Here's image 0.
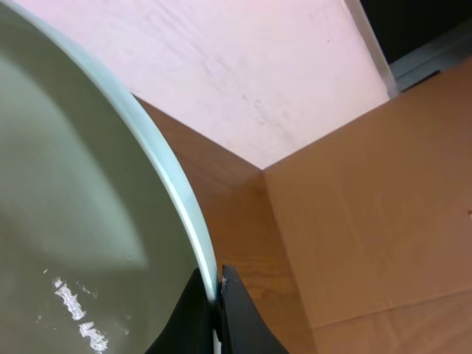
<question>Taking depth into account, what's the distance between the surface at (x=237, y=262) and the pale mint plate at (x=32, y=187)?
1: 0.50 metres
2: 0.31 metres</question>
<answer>1: 0.50 metres</answer>
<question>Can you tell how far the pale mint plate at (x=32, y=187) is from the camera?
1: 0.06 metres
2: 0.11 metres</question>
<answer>2: 0.11 metres</answer>
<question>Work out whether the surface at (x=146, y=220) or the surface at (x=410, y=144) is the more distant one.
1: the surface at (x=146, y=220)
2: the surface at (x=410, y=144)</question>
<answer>2: the surface at (x=410, y=144)</answer>
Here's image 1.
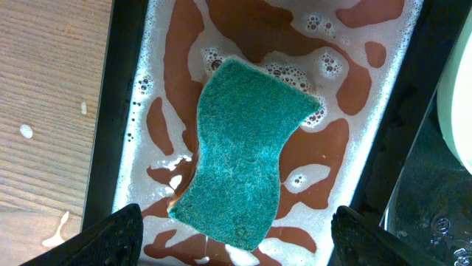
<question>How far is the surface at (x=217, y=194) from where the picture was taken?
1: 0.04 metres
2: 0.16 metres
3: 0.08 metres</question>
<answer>2: 0.16 metres</answer>
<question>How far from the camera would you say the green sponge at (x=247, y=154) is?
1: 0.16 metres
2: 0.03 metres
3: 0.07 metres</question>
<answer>1: 0.16 metres</answer>
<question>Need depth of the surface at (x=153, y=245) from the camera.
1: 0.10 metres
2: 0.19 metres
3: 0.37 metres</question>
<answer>2: 0.19 metres</answer>
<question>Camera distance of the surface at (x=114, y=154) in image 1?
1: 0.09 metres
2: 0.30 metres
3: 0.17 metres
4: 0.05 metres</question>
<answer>3: 0.17 metres</answer>
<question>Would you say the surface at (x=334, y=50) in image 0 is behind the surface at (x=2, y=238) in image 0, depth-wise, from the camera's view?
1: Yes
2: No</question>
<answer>1: Yes</answer>
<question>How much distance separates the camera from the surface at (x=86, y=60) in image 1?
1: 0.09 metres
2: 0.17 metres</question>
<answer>2: 0.17 metres</answer>
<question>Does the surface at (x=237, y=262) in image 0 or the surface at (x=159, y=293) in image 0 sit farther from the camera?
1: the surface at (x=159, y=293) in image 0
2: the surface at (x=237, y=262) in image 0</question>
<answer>2: the surface at (x=237, y=262) in image 0</answer>
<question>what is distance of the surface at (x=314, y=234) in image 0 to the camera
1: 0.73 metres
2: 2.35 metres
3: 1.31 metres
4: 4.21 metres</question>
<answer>1: 0.73 metres</answer>
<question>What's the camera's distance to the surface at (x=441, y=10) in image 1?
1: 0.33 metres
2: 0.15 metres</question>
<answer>2: 0.15 metres</answer>
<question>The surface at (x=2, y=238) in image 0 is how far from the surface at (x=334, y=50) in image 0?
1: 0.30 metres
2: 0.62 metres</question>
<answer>2: 0.62 metres</answer>
